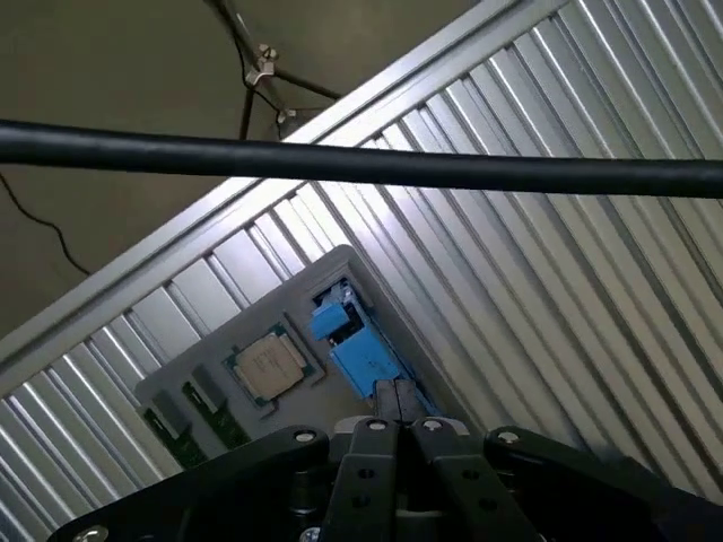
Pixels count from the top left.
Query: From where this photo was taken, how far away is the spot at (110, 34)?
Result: The range from the camera to the spot at (110, 34) is 115.1 cm.
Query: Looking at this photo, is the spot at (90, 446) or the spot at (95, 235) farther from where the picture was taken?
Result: For the spot at (90, 446) versus the spot at (95, 235), the deeper object is the spot at (95, 235).
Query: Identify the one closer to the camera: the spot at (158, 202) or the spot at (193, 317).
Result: Of the spot at (193, 317) and the spot at (158, 202), the one nearer the lens is the spot at (193, 317).
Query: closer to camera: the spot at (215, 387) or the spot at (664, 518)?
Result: Of the spot at (215, 387) and the spot at (664, 518), nearest the camera position is the spot at (664, 518).
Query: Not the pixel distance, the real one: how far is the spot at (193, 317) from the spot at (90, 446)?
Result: The vector from the spot at (193, 317) to the spot at (90, 446) has a length of 13.7 cm.
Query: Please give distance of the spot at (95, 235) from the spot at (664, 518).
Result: Straight-line distance, the spot at (95, 235) to the spot at (664, 518): 135.2 cm.
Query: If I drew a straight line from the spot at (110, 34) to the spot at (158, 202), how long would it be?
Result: From the spot at (110, 34) to the spot at (158, 202) it is 45.5 cm.
